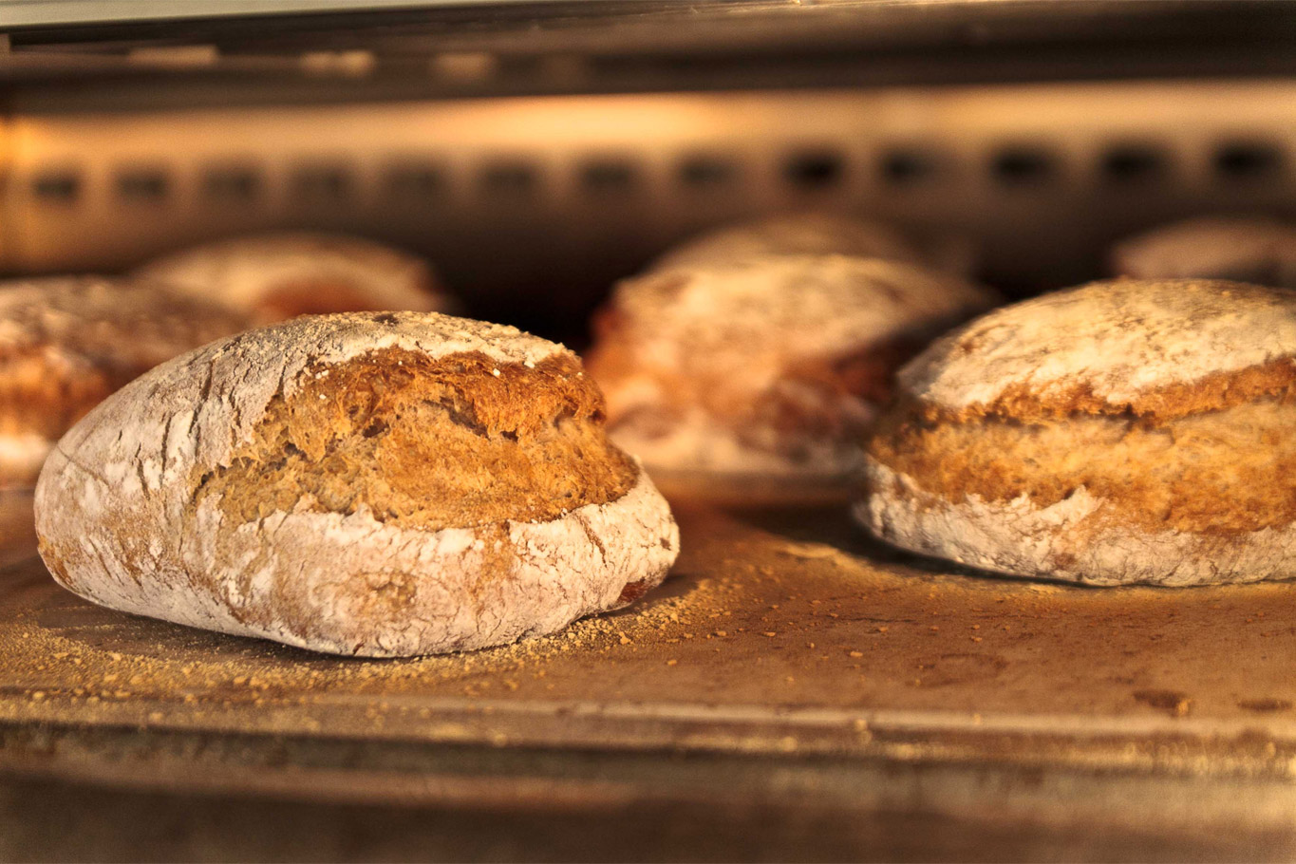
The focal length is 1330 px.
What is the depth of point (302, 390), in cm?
45.1
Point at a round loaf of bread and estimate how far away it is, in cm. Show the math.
Position in the image: (357, 489)
Endpoints: (40, 489), (657, 494)
Apparent span = sqrt((657 - 40)^2 + (494 - 489)^2) = 617 px
Actual span: about 21.0 cm
Distance = focal length * actual span / apparent span = 1330 * 21.0 / 617 = 45.3 cm
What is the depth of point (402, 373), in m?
0.456
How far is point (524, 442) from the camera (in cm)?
47.1
